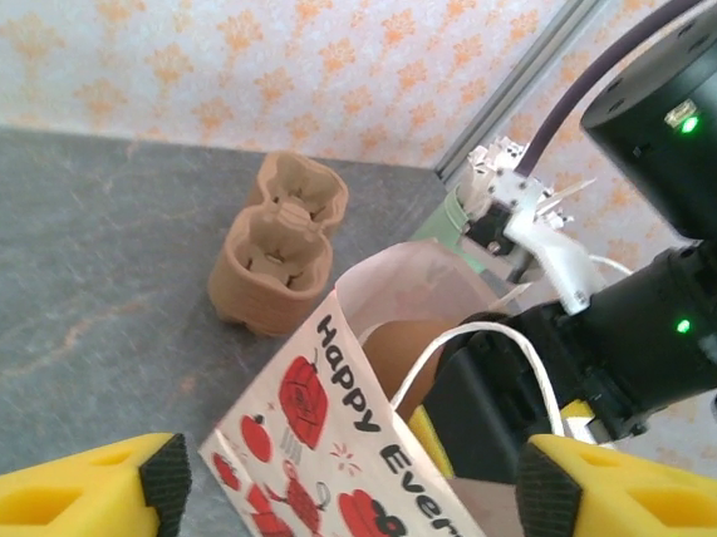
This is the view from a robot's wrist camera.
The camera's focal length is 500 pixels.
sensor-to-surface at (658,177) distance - 167 mm
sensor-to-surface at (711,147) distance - 155 mm
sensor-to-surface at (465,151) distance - 948 mm
